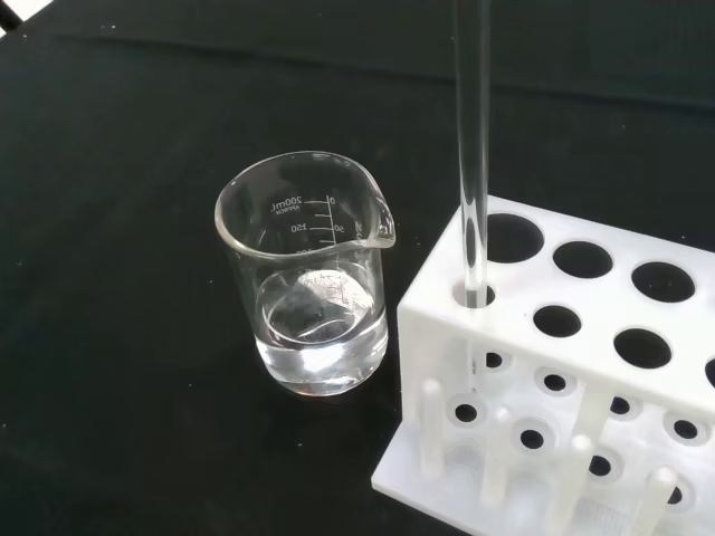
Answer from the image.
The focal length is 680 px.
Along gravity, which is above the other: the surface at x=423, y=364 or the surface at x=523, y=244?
surface at x=523, y=244

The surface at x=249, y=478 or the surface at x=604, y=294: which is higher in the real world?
surface at x=604, y=294

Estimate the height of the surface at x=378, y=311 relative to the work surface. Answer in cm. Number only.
3.9

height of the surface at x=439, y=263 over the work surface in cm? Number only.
8.8

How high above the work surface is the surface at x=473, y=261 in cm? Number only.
10.8

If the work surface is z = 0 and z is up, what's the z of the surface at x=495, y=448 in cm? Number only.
4.8

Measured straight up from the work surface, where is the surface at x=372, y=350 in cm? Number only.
1.8

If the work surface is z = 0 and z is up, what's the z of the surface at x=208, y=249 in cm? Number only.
0.0

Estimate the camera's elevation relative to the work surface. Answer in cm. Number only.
27.9

